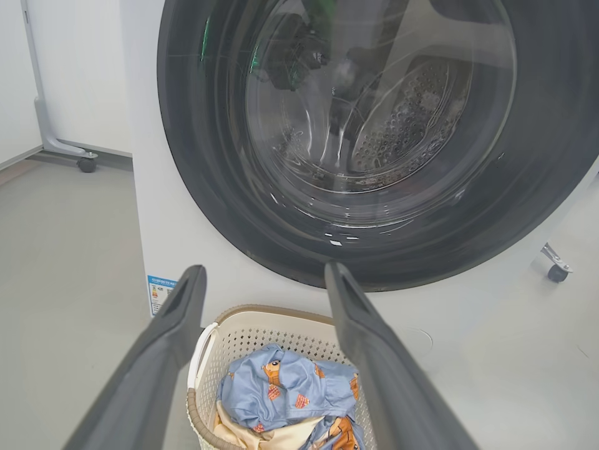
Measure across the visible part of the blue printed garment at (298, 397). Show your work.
True size ≈ 17.7 cm
Endpoints: (224, 376), (353, 413)
Size in the image = √((353 - 224)² + (413 - 376)²) = 134 px
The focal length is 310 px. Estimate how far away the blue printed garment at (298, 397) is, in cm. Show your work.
Depth = focal length · true size / size in the image = 310 · 17.7 / 134 = 40.9 cm
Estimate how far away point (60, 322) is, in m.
0.496
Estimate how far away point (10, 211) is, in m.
0.695
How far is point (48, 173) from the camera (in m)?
0.851
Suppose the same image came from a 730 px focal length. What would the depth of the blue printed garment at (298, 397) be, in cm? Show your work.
Depth = focal length · true size / size in the image = 730 · 17.7 / 134 = 96.4 cm
